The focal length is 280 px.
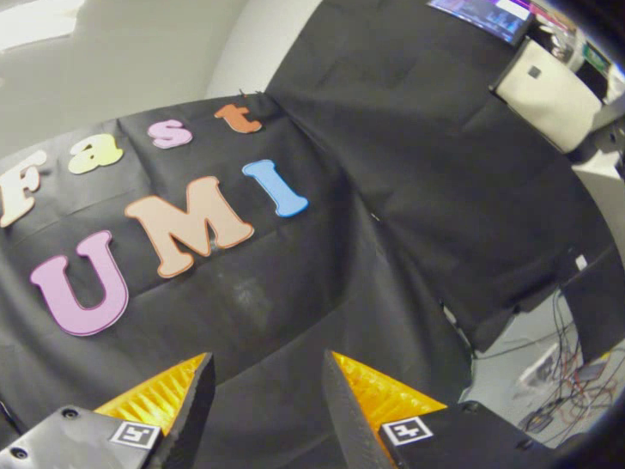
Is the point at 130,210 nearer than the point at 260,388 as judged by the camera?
No

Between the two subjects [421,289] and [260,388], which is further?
[421,289]

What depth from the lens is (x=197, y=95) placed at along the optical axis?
1.93 metres

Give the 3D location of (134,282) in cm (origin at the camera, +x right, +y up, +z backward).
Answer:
(-46.3, -14.1, -62.0)

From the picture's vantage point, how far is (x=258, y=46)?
1.45 metres

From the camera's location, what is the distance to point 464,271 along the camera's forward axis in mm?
972

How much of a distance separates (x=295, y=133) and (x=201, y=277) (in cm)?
88.2

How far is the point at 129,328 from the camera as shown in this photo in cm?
55.1

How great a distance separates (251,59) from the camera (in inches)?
60.33

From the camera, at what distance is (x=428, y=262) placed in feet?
3.35

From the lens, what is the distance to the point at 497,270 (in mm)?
899

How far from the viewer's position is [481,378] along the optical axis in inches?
30.16

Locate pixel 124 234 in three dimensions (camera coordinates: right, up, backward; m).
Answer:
(-0.531, 0.004, -0.674)

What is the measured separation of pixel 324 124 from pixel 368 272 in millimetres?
792

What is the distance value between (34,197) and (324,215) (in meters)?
1.05

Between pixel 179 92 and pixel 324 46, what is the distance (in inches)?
52.10

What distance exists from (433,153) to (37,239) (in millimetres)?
1388

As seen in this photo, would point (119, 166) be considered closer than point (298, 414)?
No

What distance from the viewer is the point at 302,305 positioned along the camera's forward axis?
769 millimetres

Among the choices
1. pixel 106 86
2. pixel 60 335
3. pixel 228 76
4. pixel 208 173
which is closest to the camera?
pixel 60 335

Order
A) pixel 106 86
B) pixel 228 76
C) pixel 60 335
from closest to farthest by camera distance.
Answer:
pixel 60 335 < pixel 106 86 < pixel 228 76

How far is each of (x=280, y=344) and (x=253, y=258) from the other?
0.941 feet

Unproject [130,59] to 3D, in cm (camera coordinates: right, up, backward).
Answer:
(-111.1, 135.1, -118.2)
